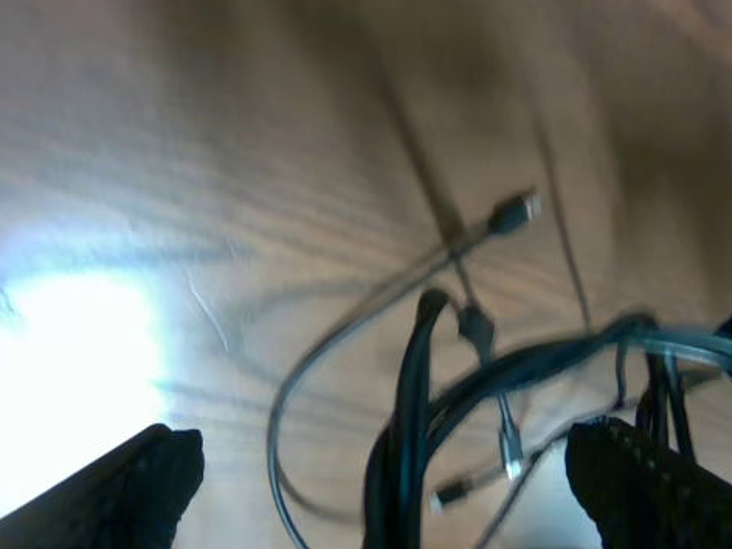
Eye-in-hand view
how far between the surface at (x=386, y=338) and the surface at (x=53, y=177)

A straight line from the surface at (x=386, y=338) to the surface at (x=53, y=177) would be 17.0 centimetres long.

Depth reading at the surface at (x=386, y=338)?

From where the picture was taken, the surface at (x=386, y=338) is about 27.5 centimetres away.

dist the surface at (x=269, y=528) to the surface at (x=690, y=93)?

The straight-line distance between the surface at (x=269, y=528) and the surface at (x=690, y=93) is 36.3 centimetres.

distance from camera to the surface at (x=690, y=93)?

Along the camera's viewing axis, the surface at (x=690, y=93) is 30.4 centimetres out.

